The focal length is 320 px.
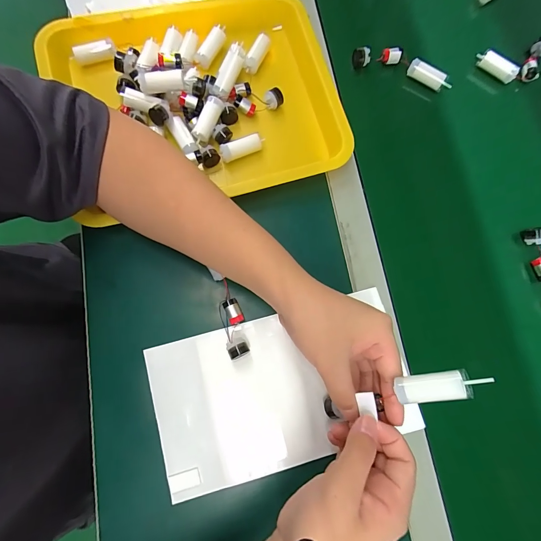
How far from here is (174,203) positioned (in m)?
0.266

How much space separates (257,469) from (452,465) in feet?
1.975

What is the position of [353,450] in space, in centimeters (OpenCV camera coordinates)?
(6.4, 13.9, 24.6)

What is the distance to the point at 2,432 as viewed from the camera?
0.240 m

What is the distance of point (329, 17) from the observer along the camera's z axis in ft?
3.741

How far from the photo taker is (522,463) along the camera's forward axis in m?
0.659

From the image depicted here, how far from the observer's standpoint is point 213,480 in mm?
315

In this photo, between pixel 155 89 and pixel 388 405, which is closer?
pixel 388 405

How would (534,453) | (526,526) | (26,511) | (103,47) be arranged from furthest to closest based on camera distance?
(534,453) > (526,526) > (103,47) > (26,511)

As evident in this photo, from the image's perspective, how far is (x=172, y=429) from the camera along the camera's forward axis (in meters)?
0.322

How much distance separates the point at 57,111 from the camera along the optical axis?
0.251m

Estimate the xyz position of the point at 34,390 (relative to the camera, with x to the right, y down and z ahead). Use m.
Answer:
(-0.202, 0.103, 0.272)

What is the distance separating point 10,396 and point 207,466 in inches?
7.24

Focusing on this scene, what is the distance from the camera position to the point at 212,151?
373mm

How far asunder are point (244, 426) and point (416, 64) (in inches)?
19.73

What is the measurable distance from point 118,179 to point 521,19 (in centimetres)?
62.0

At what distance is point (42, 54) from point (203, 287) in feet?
1.156

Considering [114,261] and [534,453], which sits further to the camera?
[534,453]

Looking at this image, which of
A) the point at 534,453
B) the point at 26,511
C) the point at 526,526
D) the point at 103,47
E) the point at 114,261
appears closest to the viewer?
the point at 26,511

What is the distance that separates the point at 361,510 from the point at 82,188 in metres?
0.345

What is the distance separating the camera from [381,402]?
0.276m

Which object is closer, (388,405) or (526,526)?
(388,405)

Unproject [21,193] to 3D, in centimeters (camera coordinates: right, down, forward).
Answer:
(-19.2, -6.0, 24.6)
